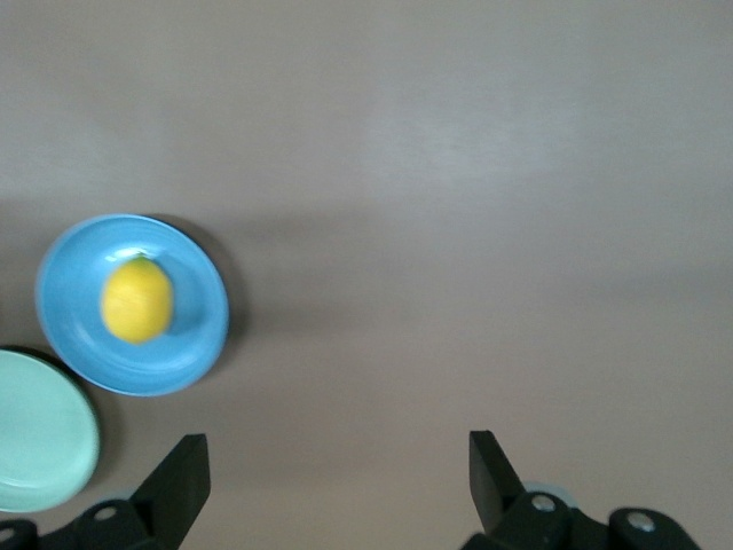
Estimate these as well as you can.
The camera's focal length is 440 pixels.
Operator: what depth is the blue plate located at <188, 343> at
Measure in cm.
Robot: Approximately 48.4 cm.
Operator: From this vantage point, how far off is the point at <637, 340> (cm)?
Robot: The point at <637, 340> sits about 48.8 cm away.
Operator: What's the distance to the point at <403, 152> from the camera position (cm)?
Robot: 45.2 cm or so.
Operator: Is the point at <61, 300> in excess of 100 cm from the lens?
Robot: No.
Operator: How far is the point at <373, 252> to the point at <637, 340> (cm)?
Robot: The distance is about 30.9 cm.
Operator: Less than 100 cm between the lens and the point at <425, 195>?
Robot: Yes.
